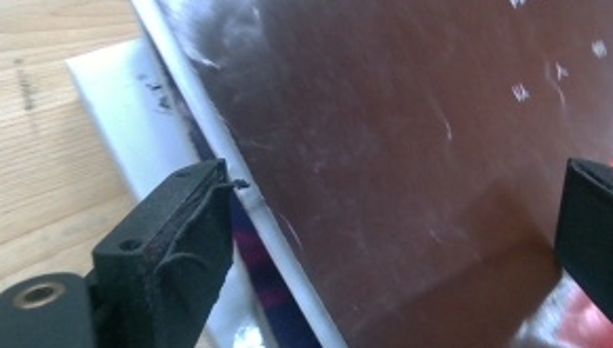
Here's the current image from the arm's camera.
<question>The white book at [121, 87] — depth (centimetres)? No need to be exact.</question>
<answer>16</answer>
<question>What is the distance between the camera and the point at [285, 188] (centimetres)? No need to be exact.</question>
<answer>11</answer>
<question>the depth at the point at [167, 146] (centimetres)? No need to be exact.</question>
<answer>15</answer>
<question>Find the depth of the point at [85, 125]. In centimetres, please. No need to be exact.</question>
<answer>18</answer>
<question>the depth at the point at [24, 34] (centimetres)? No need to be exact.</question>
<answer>20</answer>
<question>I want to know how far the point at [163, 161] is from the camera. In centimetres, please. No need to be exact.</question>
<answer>14</answer>
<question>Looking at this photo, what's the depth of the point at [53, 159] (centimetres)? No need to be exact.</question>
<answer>17</answer>
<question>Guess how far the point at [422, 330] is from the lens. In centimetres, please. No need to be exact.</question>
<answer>11</answer>
